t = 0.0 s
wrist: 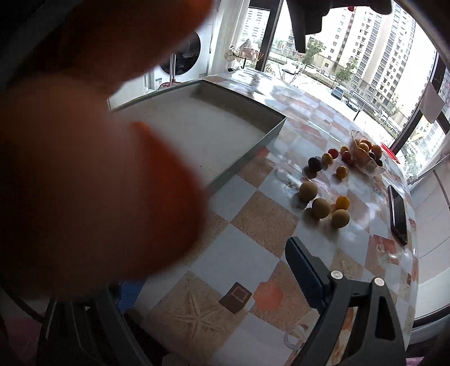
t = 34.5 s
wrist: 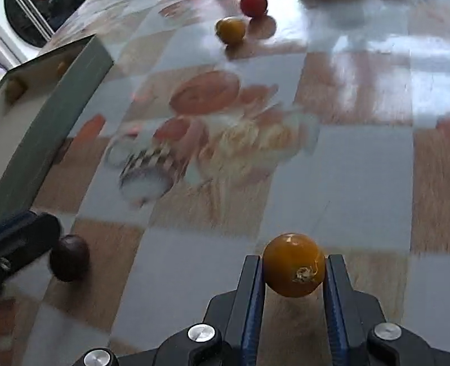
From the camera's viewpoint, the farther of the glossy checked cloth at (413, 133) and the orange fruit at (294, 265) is the glossy checked cloth.
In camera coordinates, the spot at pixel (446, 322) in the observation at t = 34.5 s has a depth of 101mm.
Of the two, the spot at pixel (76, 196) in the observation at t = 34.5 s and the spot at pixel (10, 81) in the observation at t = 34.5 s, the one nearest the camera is the spot at pixel (76, 196) in the observation at t = 34.5 s.
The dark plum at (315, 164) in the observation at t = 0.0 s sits 240mm from the camera.
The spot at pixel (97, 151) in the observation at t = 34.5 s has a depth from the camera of 243mm.
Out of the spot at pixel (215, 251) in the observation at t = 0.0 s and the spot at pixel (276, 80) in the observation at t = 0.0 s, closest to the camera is the spot at pixel (215, 251) in the observation at t = 0.0 s.
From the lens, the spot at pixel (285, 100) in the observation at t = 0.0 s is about 425mm away.
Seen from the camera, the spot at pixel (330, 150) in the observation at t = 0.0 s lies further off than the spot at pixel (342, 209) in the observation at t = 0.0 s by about 91mm.
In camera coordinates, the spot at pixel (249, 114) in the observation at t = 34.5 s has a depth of 197mm.
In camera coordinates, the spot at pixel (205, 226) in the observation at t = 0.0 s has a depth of 171mm.
